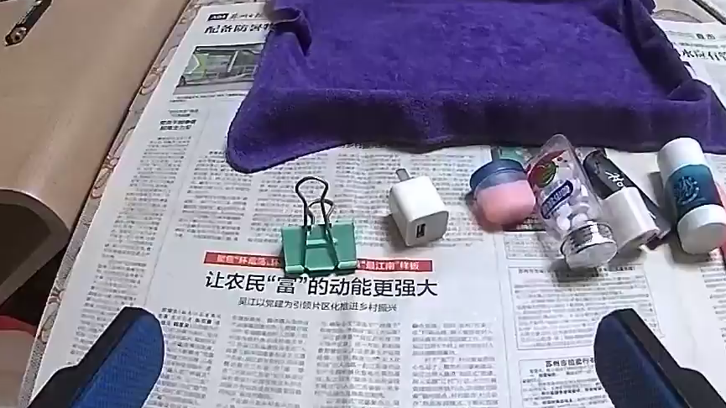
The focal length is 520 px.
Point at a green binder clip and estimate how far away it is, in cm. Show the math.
Location: (315, 247)
Edges: (283, 228), (352, 222)
Span in the image = sqrt((352 - 283)^2 + (228 - 222)^2) = 69 px
Physical span: about 4.0 cm
Distance from the camera = focal length * physical span / span in the image = 520 * 4.0 / 69 = 30.1 cm
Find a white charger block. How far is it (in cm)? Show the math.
Location: (419, 209)
Edges: (392, 216), (439, 195)
Span in the image = sqrt((439 - 392)^2 + (216 - 195)^2) = 51 px
Physical span: about 2.9 cm
Distance from the camera = focal length * physical span / span in the image = 520 * 2.9 / 51 = 29.6 cm
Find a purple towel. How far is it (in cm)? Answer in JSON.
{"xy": [419, 57], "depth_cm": 42.3}
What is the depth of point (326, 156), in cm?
35.1
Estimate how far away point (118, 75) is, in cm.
38.0
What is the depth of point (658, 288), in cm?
27.4
